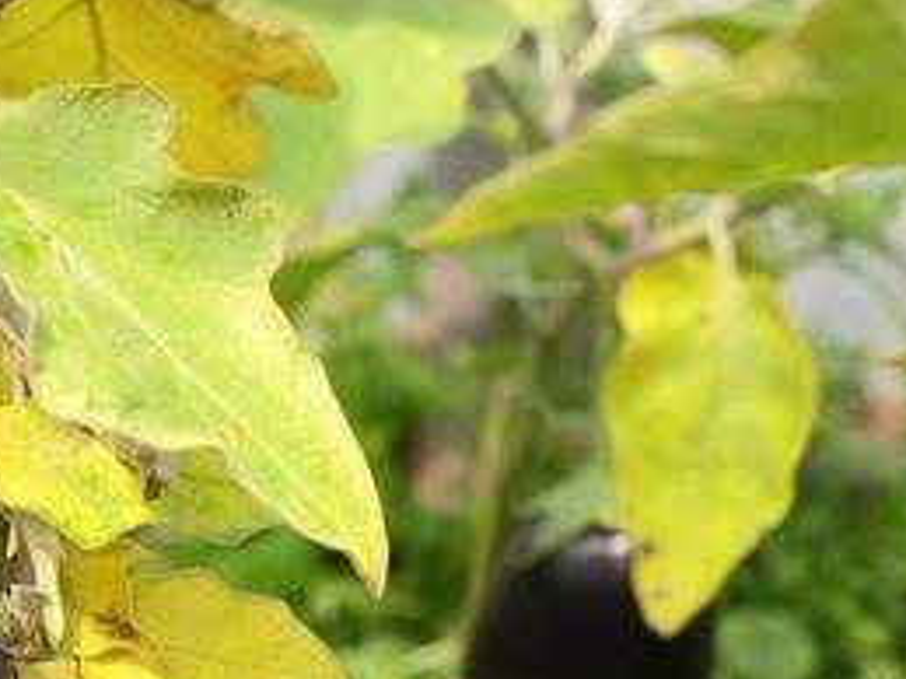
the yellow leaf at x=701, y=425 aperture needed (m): 0.07
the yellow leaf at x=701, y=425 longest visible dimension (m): 0.12
